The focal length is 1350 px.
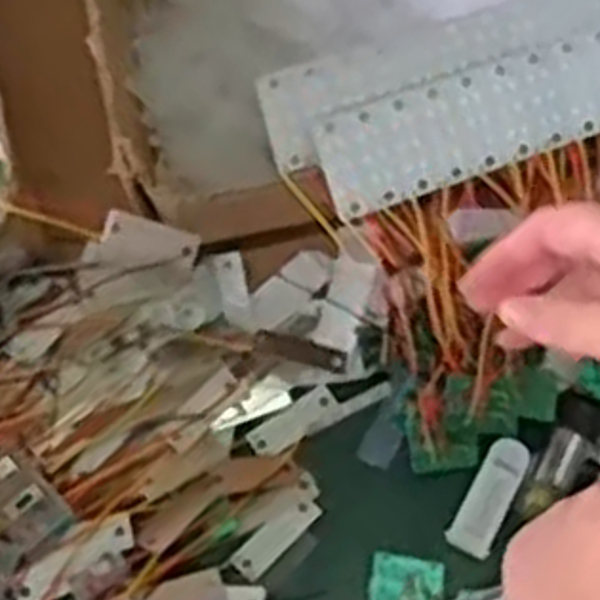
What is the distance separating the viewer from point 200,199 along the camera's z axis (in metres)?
0.608

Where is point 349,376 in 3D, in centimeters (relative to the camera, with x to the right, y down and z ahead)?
(2.4, 3.7, 65.3)

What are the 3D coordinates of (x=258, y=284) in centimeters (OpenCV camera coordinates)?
(-2.1, -0.8, 67.0)

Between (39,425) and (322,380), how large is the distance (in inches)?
5.40

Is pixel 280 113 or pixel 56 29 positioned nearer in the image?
pixel 280 113

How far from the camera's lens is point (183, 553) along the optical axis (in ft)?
2.037

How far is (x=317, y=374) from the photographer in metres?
0.661

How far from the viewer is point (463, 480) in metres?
0.647

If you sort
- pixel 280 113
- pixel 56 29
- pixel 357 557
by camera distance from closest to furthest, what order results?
pixel 280 113 → pixel 357 557 → pixel 56 29

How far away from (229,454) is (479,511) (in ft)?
0.401

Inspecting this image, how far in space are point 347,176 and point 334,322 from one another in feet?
0.308

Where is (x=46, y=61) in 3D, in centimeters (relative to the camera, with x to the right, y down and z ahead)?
(-13.1, -12.4, 70.8)

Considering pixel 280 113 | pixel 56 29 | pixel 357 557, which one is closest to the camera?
pixel 280 113

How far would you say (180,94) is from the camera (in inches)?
26.27

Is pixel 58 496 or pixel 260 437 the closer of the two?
pixel 58 496

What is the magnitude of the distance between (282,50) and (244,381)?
166 mm

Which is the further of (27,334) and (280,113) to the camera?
(27,334)

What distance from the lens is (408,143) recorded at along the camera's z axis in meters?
0.590

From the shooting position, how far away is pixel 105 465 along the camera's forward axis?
24.17 inches

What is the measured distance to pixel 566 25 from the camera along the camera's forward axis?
0.588 metres

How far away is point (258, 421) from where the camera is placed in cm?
65.8

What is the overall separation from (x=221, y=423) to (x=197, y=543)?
5.9 cm

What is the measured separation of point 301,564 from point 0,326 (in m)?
0.179
